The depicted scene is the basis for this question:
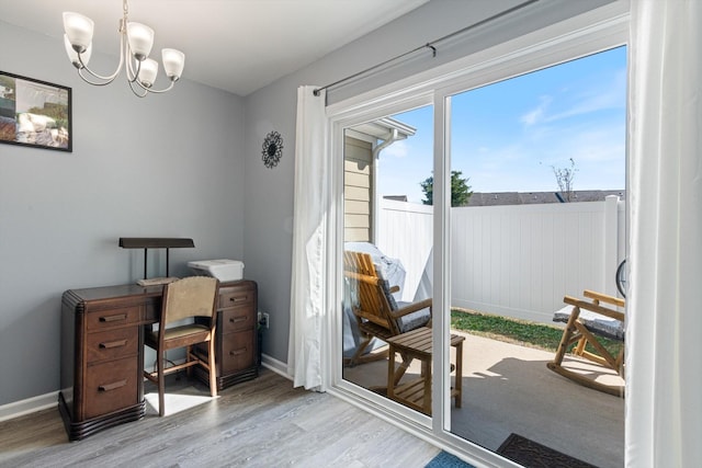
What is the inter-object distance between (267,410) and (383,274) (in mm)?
1261

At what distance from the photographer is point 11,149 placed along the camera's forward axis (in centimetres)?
242

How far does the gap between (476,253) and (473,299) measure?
274 millimetres

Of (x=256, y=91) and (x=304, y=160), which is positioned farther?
(x=256, y=91)

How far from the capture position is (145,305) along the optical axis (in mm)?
2449

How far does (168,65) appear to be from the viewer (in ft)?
6.03

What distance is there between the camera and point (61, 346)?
2.56 m

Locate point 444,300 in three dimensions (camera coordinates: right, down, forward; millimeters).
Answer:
(563, 402, 2166)

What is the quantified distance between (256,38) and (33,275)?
2.29 meters

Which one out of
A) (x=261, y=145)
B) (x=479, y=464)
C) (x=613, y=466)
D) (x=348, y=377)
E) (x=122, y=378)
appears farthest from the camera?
(x=261, y=145)

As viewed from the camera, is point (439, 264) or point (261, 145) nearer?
point (439, 264)

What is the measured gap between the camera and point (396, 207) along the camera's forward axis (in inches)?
98.8

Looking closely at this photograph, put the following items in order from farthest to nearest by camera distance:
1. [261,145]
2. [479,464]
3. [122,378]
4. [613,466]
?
1. [261,145]
2. [122,378]
3. [479,464]
4. [613,466]

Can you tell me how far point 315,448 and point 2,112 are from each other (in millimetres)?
2958

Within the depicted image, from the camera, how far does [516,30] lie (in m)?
1.80

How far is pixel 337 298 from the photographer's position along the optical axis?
2.85m

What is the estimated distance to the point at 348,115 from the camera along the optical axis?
8.98 feet

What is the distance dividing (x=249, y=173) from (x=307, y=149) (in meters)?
1.08

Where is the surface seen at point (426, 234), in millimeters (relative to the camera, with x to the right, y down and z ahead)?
(478, 0, 2295)

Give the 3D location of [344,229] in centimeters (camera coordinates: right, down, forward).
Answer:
(-5, -3, 286)

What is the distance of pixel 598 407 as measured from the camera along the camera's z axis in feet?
5.55

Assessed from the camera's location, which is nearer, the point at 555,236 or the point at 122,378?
the point at 555,236

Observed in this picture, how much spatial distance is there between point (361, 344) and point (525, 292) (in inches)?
52.4
